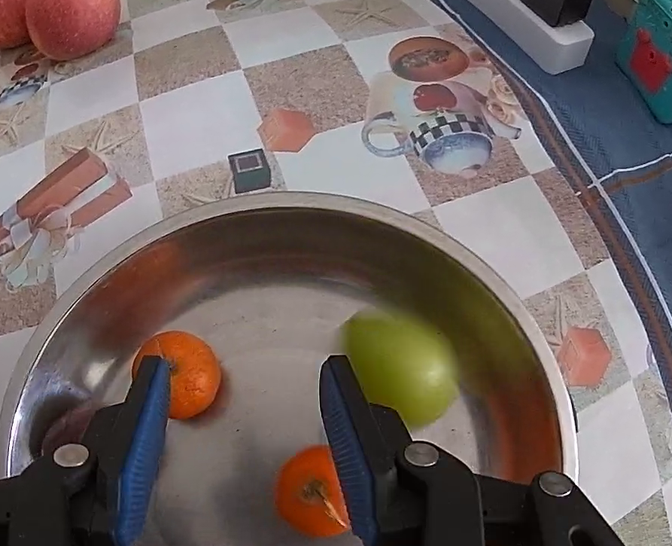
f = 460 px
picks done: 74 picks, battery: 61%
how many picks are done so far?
74 picks are done so far.
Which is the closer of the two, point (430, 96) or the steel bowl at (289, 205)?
steel bowl at (289, 205)
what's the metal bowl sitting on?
a patterned checkered tablecloth
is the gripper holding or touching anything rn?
not clearly holding anything
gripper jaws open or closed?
open
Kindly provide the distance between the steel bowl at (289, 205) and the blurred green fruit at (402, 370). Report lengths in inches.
3.2
